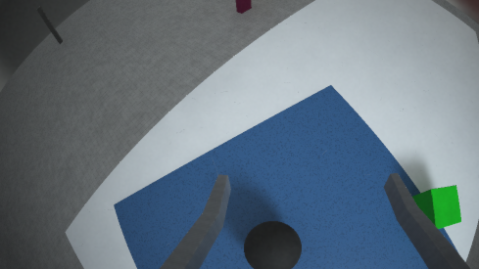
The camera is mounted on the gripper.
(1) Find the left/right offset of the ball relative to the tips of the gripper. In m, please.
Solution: Left: 0.017 m
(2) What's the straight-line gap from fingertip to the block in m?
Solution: 0.218 m
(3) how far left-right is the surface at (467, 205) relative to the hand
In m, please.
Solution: Right: 0.298 m
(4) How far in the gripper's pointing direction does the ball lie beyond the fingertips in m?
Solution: 0.017 m
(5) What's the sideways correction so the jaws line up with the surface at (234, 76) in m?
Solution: Left: 0.084 m
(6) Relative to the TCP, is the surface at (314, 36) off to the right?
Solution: Yes
